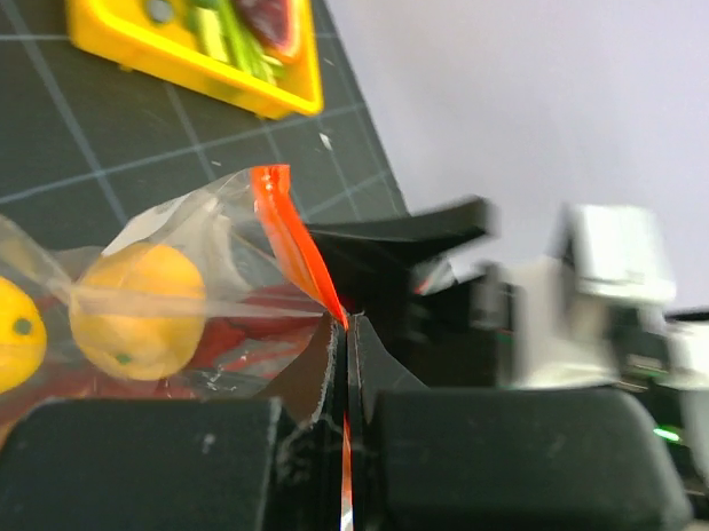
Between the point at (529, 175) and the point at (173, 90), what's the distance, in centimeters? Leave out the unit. 50.7
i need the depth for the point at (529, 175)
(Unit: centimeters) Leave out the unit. 68.0
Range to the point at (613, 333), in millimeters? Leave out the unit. 157
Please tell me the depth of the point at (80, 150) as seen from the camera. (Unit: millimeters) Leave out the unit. 349
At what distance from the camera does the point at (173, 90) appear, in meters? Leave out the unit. 0.428
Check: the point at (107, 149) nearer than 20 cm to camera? No.
